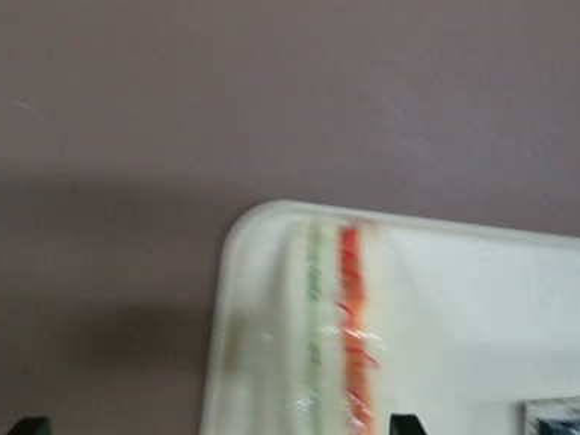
* **can see the table:** Yes.
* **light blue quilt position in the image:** Not found.
